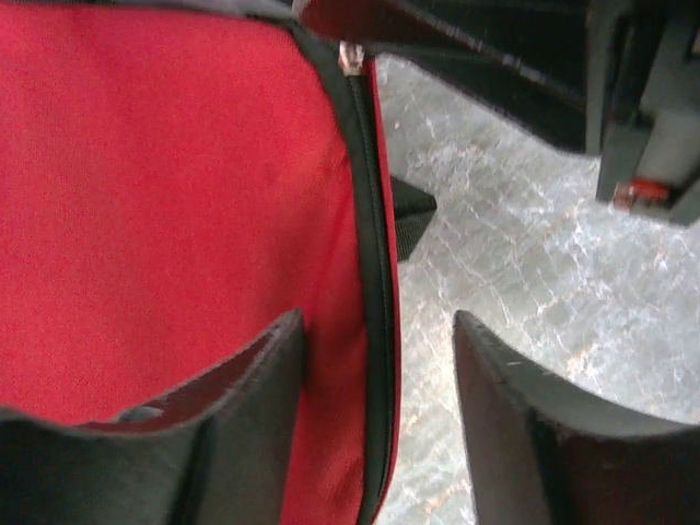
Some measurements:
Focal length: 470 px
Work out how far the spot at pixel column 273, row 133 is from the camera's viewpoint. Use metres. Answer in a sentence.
Looking through the camera, the spot at pixel column 273, row 133 is about 0.19 metres away.
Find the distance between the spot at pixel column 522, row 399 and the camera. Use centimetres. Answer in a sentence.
The camera is separated from the spot at pixel column 522, row 399 by 8 centimetres.
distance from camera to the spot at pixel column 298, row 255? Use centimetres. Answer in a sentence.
The distance from the camera to the spot at pixel column 298, row 255 is 18 centimetres.
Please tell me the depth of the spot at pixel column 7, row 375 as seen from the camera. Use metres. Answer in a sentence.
In this image, the depth of the spot at pixel column 7, row 375 is roughly 0.19 metres.
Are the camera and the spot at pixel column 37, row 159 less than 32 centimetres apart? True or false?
true
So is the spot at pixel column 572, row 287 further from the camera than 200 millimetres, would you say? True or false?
true
